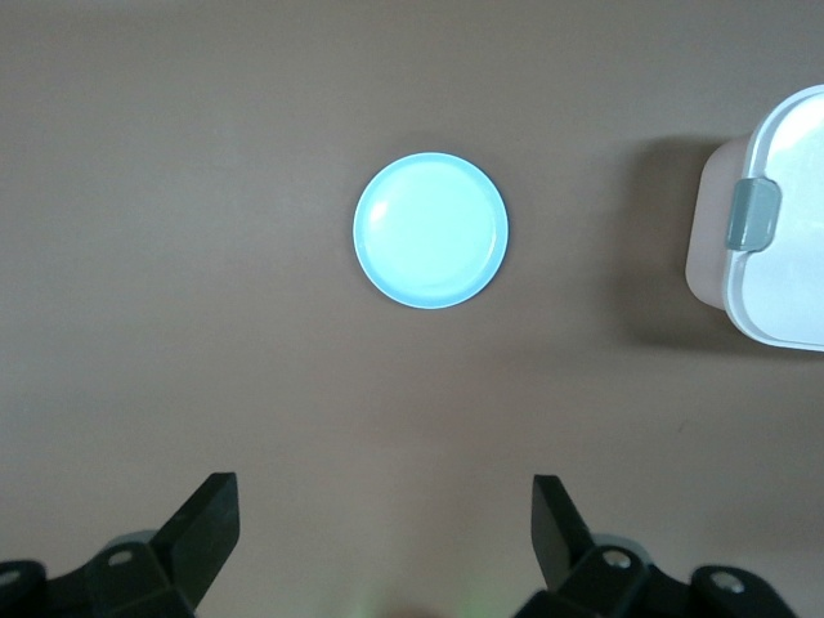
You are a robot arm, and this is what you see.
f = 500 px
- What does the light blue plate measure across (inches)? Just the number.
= 7.3
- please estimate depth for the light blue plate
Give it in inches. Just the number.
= 24.0
